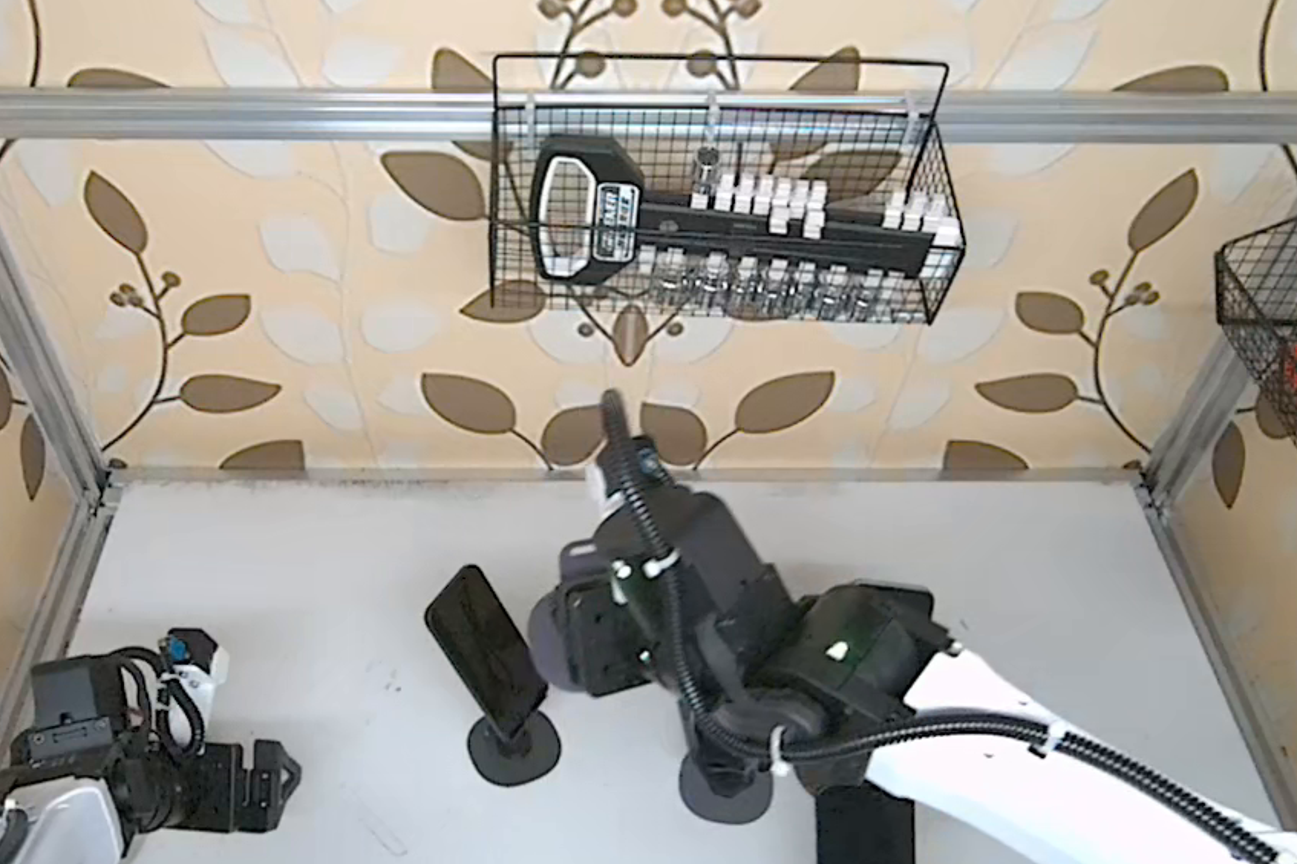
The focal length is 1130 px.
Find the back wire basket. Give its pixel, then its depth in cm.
(771, 189), 82.5 cm
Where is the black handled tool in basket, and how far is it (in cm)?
(594, 218), 85.8 cm
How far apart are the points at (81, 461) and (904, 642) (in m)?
0.988
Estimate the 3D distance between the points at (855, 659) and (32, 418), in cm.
96.5
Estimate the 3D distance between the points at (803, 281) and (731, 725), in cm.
47.5
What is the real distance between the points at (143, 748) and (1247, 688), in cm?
101.6
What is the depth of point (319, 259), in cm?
105.8
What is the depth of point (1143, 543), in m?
1.171
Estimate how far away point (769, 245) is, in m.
0.847
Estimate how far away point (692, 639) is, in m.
0.545
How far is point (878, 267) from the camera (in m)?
0.874
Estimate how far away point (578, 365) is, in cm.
114.6
